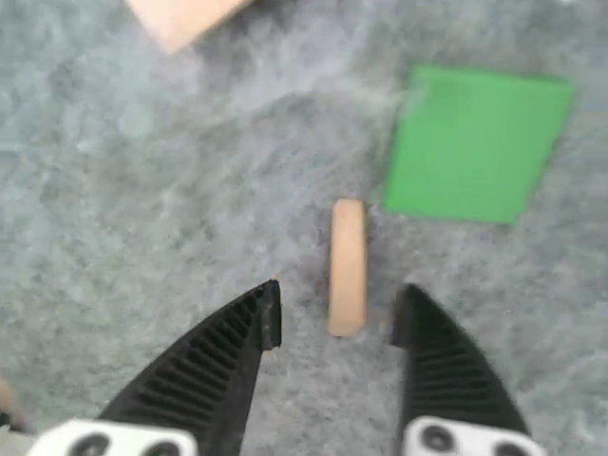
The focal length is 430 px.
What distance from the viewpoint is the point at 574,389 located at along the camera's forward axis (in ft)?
0.480

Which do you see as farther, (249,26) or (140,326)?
(140,326)

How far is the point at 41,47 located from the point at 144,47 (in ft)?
0.087

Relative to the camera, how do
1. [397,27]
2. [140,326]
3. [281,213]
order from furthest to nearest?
[140,326], [281,213], [397,27]

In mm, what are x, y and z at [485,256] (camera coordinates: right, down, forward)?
(50, 8, 126)

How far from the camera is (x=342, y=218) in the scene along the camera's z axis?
0.381 feet

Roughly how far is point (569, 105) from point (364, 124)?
47 millimetres

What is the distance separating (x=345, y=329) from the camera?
4.59 inches

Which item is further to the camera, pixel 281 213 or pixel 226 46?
pixel 281 213

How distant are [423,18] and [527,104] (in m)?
0.030

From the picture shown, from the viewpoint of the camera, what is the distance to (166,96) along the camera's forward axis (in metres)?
0.109

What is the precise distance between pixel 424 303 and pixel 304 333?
4.5 cm

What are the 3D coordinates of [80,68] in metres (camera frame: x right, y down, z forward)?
(-0.058, -0.040, 0.108)

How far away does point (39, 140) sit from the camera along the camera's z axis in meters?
0.117

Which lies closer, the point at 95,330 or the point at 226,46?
the point at 226,46

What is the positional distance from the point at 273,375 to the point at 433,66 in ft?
0.369

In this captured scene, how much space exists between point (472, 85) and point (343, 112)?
31mm

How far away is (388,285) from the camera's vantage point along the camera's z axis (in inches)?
5.20

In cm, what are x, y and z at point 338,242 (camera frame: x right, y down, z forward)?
(0.7, 0.4, 11.7)

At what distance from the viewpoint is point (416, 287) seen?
127 mm

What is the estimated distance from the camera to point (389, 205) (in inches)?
4.32

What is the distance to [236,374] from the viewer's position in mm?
92

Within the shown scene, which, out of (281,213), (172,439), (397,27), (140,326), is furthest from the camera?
(140,326)
